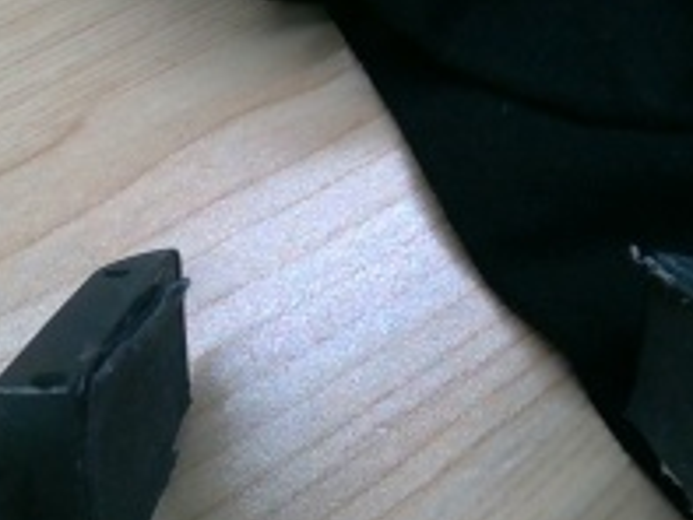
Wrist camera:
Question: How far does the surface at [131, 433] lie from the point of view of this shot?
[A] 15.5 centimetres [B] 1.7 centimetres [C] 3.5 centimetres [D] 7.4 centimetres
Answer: [D] 7.4 centimetres

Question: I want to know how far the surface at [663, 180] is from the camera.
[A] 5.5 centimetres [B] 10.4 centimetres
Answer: [B] 10.4 centimetres

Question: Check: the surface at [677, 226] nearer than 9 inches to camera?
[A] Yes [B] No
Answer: [A] Yes

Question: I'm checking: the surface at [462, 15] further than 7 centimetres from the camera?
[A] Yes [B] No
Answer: [A] Yes

